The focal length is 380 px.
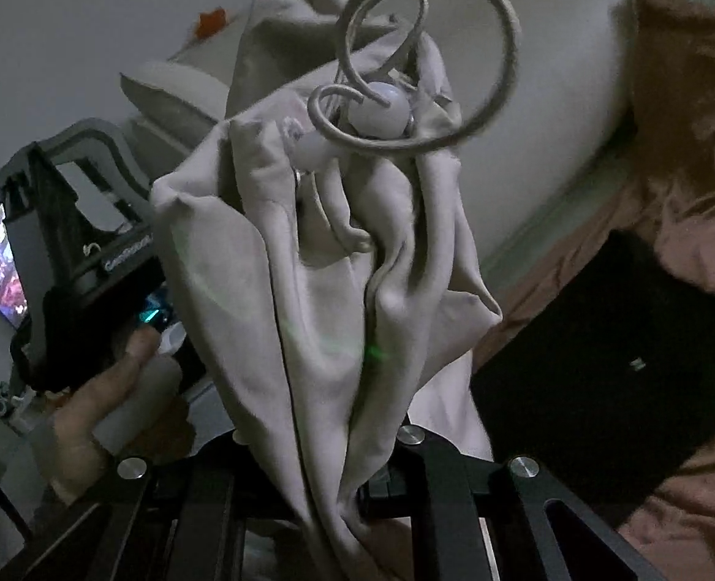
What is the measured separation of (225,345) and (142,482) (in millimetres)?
37

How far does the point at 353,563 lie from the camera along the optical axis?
78mm

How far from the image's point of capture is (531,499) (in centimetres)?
6.6

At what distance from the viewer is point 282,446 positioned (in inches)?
2.97

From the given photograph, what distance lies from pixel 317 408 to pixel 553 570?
5.7 centimetres

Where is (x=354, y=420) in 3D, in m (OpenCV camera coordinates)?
(0.000, 0.028, 0.083)

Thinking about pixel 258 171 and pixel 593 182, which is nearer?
pixel 258 171

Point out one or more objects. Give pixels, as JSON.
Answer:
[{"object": "brown sheet", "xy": [711, 195]}, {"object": "black garment", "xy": [612, 342]}]

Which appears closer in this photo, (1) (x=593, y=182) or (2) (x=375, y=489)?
(2) (x=375, y=489)

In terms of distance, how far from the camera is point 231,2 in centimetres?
51.3

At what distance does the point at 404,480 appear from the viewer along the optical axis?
8.0 centimetres

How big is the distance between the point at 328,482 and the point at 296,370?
25 millimetres

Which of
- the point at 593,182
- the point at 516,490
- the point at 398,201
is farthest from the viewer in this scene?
the point at 593,182

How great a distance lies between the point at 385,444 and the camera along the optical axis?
80mm

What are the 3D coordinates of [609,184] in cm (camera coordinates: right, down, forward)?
(39.8, -15.8, 51.2)

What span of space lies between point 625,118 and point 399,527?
75.8cm

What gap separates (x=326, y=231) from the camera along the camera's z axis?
0.307 feet

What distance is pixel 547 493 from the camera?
0.222 ft
